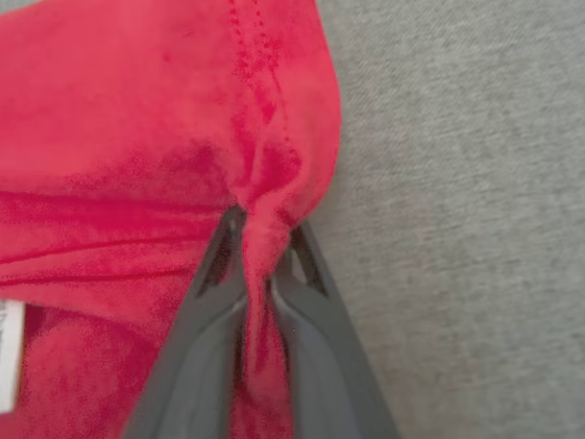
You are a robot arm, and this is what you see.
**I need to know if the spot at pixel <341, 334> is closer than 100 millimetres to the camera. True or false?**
true

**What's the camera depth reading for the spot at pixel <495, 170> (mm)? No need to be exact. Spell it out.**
one hundred seven millimetres

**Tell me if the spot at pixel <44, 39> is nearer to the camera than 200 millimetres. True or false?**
true

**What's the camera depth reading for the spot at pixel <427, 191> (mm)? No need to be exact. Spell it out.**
one hundred seven millimetres

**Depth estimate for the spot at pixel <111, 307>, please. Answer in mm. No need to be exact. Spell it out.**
one hundred four millimetres

